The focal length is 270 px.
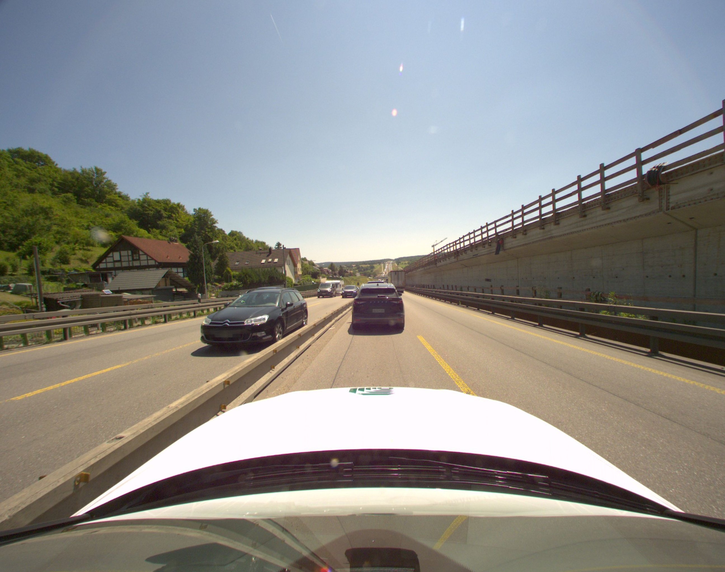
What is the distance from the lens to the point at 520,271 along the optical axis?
18339 millimetres

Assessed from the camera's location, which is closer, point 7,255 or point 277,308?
point 277,308

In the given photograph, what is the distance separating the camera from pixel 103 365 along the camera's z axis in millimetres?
5479

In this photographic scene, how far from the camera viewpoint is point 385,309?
8.56 meters

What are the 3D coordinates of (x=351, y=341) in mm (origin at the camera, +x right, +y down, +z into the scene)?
(-430, 1527, 7349)

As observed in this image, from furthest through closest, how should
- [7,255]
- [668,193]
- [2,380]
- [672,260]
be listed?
[7,255], [672,260], [668,193], [2,380]

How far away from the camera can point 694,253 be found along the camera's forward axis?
8418 millimetres

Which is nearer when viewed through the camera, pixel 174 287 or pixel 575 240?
pixel 575 240

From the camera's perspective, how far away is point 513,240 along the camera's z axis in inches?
668

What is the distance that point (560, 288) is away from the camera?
12468 mm

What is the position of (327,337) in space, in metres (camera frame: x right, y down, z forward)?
(-1.20, 1.57, 8.15)

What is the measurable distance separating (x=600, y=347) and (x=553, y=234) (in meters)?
8.91

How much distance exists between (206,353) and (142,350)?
199 centimetres

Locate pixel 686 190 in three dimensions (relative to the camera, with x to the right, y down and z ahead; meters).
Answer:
(9.02, -2.64, 7.68)

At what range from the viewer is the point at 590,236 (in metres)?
11.6

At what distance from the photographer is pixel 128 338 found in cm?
834

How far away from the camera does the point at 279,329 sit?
24.6ft

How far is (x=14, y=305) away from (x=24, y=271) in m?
16.0

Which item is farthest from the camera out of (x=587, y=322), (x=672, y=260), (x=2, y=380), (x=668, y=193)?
(x=672, y=260)

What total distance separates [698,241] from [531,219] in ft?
22.9

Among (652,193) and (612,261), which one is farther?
(612,261)

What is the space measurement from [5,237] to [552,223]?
6243cm

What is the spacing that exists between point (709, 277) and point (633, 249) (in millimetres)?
2567
